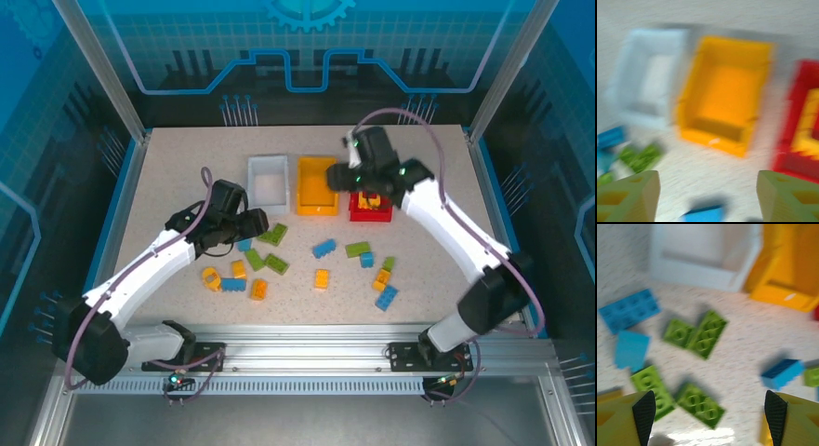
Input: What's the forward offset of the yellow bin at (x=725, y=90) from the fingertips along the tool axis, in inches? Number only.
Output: 10.6
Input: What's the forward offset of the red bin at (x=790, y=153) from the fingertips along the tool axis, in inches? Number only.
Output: 6.7
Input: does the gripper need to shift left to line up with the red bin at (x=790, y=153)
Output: No.
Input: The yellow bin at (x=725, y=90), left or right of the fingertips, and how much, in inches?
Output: right: 1.5
